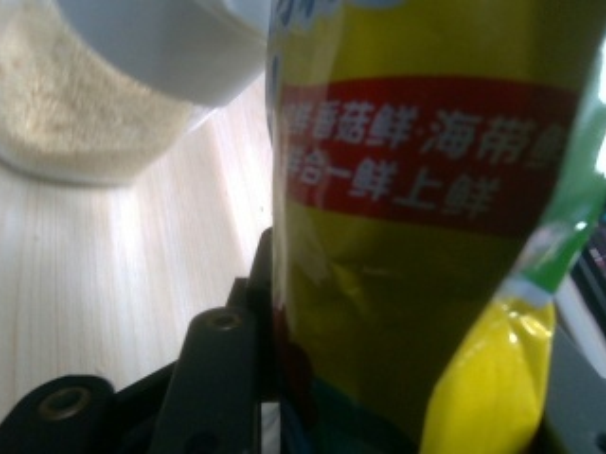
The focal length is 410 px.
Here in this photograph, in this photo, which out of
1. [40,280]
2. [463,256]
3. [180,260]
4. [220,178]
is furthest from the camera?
[220,178]

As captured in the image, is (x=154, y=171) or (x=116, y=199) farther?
(x=154, y=171)

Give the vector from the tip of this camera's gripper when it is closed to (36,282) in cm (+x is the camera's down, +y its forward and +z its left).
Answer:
(1.3, 3.3, 10.4)

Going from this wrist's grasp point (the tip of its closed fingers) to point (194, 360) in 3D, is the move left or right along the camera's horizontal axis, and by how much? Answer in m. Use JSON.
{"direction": "left", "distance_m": 0.029}

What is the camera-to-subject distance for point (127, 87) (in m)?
0.145

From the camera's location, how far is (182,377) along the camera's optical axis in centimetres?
6.5

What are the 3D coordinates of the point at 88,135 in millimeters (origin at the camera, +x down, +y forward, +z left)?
(-35, 158, 82)

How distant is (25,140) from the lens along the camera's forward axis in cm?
15.1

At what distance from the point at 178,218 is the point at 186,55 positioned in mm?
100

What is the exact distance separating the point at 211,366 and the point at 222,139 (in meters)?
0.225

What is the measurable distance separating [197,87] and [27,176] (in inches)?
3.06

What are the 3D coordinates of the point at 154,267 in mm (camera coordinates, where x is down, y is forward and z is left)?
(18, 186, 67)

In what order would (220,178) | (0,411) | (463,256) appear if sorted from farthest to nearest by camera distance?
(220,178), (0,411), (463,256)

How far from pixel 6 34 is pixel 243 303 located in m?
0.128

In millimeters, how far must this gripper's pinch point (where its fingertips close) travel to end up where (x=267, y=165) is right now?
200

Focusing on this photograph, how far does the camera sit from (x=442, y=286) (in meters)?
0.054

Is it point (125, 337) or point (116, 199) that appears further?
point (116, 199)

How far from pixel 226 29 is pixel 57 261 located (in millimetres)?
105

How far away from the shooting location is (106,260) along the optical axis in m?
0.170

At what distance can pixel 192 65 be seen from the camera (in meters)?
0.134

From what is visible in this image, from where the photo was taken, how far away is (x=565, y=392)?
0.202 feet

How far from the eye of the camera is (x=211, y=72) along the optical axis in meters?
0.139

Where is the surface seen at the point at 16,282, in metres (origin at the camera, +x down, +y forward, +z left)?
(0.019, 0.141, 0.097)

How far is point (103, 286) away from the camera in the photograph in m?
0.164

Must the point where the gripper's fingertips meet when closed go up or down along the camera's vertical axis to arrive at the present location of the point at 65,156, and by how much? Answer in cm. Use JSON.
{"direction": "up", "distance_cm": 3.4}
